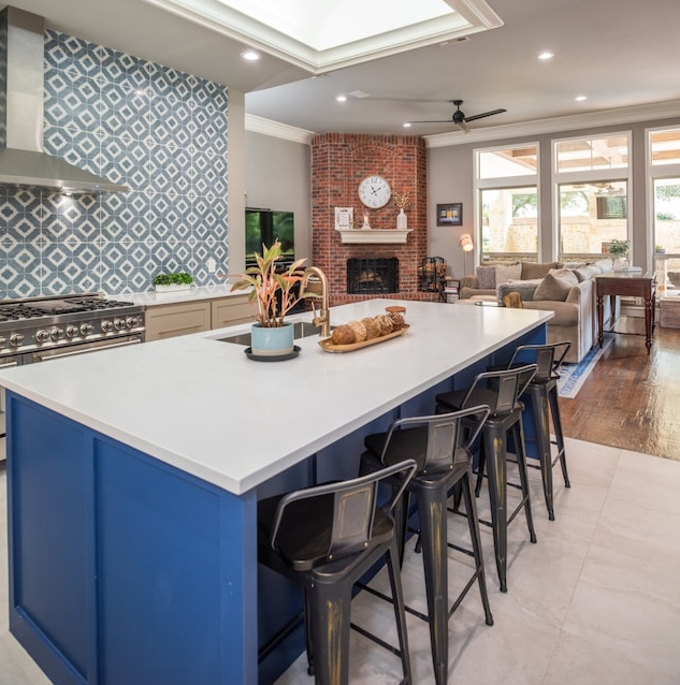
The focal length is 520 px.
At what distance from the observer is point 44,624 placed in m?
1.59

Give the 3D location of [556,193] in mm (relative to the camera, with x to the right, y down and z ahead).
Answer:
(3426, -2349, 8254)

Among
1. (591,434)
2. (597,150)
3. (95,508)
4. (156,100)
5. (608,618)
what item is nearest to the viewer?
(95,508)

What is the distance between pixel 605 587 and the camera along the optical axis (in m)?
1.93

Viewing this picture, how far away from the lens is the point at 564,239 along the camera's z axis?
836 cm

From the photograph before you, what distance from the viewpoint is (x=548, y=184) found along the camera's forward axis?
27.1 ft

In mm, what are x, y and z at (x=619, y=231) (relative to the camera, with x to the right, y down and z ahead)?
(4243, -1689, 7940)

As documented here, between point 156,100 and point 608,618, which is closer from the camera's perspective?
point 608,618

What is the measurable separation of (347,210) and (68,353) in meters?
5.94

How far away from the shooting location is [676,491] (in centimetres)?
266

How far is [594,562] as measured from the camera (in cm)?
209

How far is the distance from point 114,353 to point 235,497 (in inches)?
47.4

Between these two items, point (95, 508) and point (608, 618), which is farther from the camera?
point (608, 618)

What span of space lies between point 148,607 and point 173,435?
16.7 inches

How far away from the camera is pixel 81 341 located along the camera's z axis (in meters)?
3.23

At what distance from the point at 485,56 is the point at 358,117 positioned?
2550 millimetres

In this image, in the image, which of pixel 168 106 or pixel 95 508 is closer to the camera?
pixel 95 508

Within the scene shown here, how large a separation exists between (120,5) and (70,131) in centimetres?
93

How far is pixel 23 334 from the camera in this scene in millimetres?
2928

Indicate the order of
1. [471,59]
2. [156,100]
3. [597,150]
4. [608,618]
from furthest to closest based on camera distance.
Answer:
1. [597,150]
2. [471,59]
3. [156,100]
4. [608,618]

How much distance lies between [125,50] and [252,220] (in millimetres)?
3133

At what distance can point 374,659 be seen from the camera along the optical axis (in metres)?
1.59

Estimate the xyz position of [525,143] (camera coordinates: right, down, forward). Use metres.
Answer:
(2.96, -3.17, 8.32)
